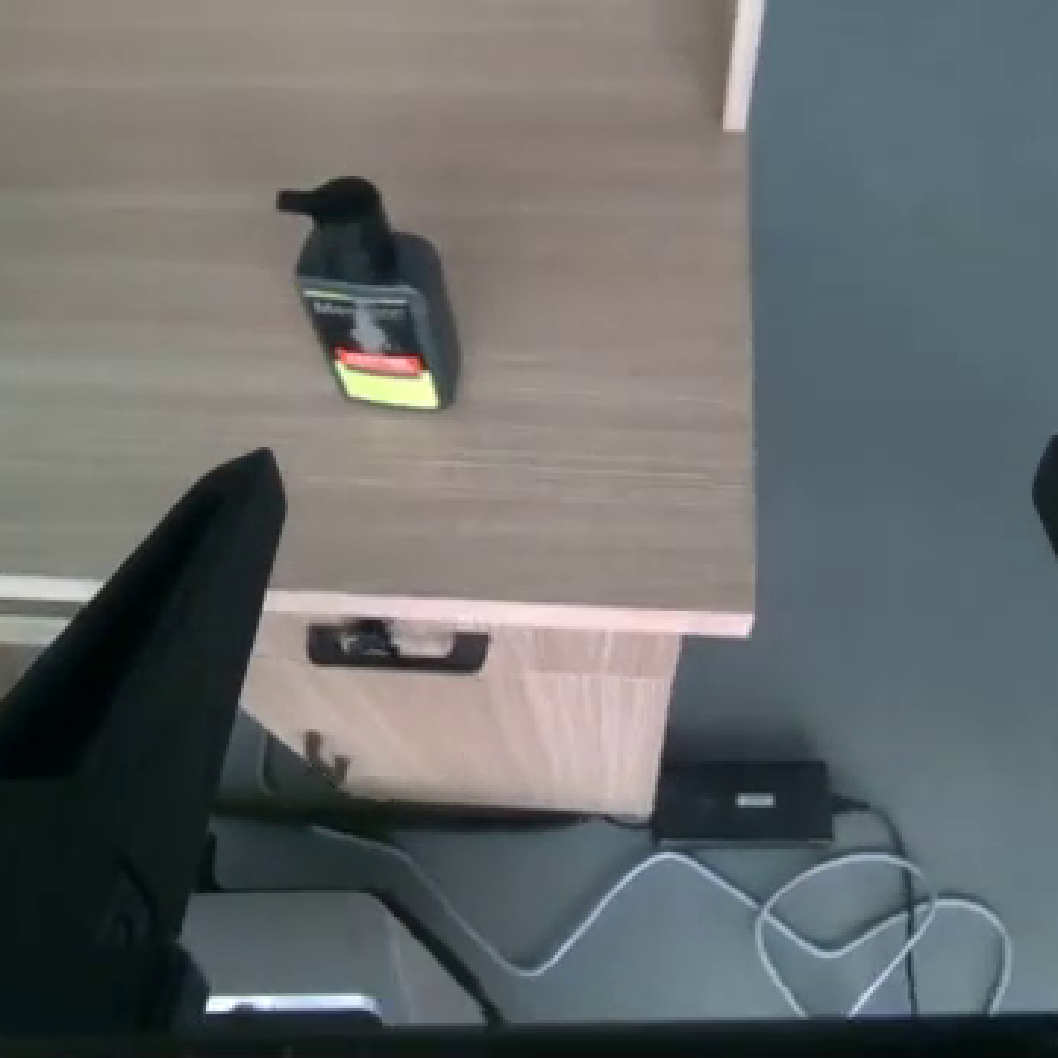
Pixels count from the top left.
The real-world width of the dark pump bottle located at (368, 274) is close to 67mm.
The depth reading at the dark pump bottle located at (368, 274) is 432mm.
